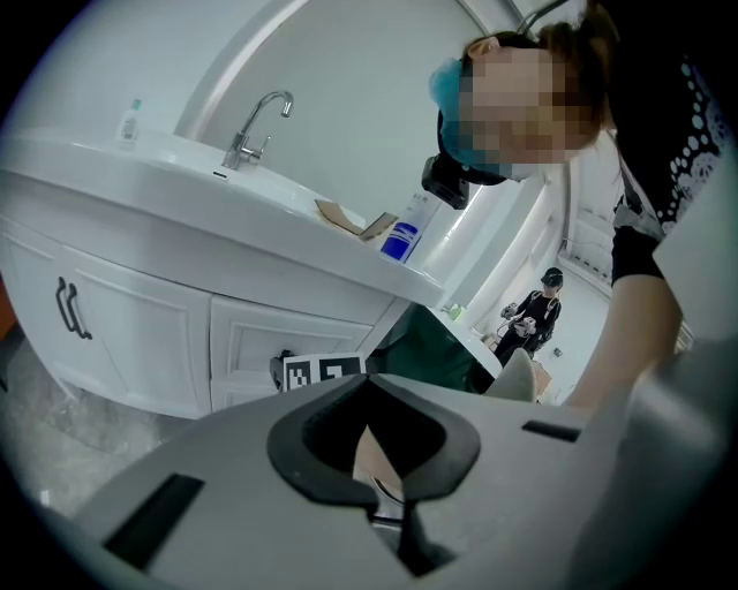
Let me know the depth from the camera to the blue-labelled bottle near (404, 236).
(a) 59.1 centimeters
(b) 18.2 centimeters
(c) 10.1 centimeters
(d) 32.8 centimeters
d
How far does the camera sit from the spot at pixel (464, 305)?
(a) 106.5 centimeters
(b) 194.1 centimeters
b
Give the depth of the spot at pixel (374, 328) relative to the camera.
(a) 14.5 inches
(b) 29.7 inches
a
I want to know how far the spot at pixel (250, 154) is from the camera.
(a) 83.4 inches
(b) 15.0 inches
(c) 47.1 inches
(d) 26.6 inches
b
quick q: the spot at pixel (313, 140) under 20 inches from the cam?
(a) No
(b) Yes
a
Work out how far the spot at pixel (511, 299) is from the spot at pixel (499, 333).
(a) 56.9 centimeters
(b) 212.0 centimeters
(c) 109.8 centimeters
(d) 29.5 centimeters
a
